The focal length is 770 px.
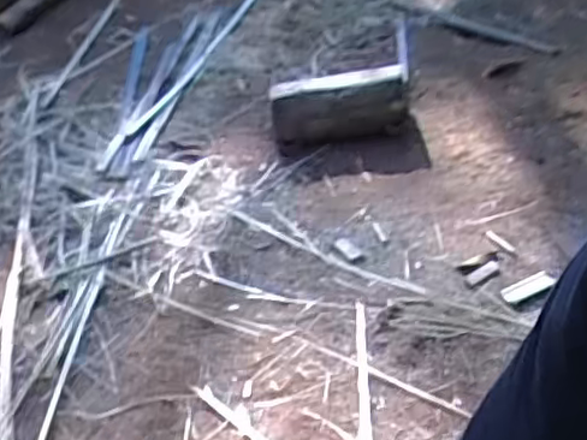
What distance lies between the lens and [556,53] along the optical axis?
188.3cm

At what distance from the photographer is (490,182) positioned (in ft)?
4.967

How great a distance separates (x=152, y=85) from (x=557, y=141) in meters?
1.199

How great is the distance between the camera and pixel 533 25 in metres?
2.048

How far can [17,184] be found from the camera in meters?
1.816

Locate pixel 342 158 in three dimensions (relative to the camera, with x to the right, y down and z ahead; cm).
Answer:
(10.4, -13.2, 164.9)

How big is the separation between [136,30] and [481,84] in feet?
4.498

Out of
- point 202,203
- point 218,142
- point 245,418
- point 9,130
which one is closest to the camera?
point 245,418

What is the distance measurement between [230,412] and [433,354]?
0.314 meters

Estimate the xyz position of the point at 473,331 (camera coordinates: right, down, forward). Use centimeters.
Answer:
(27.6, 17.1, 118.6)

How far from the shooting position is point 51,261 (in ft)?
5.021

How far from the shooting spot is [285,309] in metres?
1.317

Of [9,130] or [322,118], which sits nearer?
[322,118]

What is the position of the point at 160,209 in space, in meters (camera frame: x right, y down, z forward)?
(-0.281, -0.022, 1.641)

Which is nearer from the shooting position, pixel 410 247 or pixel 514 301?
pixel 514 301

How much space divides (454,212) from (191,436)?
65.1 cm

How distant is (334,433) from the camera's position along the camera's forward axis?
3.485ft

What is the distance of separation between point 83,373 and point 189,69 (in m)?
1.293

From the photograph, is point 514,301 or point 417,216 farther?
point 417,216

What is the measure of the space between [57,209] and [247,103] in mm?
584

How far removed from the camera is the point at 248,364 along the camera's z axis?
3.993 feet

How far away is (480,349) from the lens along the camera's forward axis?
1.157 m

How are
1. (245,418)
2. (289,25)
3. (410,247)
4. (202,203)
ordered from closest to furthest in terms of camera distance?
(245,418) < (410,247) < (202,203) < (289,25)
